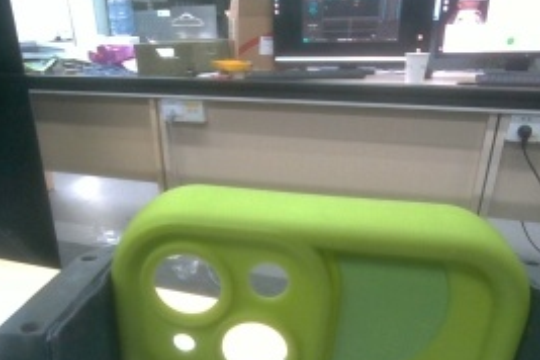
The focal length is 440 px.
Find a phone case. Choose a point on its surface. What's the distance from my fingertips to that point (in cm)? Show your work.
Where the fingertips would meet: at (295, 262), depth: about 11.2 cm
Phone case: at (324, 312), depth: about 8.0 cm
Ahead = object depth - fingertip depth = 8.0 - 11.2 = -3.2 cm
Right of the fingertips: about 0.3 cm
Down from the fingertips: about 0.7 cm
Distance = sqrt(ahead^2 + right^2 + down^2) = sqrt((-3.2)^2 + 0.3^2 + 0.7^2) = 3.3 cm
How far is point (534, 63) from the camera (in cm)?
155.9
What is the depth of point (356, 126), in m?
1.50
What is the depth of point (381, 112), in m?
1.45
